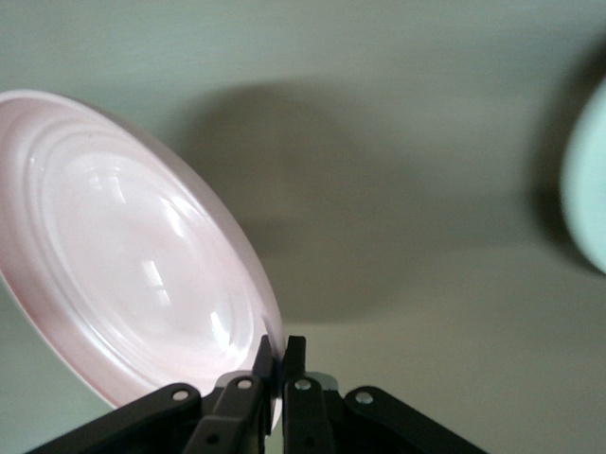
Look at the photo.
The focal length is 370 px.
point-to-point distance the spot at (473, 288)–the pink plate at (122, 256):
248 millimeters.
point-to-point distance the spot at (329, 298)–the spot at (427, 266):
84 millimeters.
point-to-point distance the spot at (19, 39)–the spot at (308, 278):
270 millimeters.
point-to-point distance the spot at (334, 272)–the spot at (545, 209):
158 millimeters.
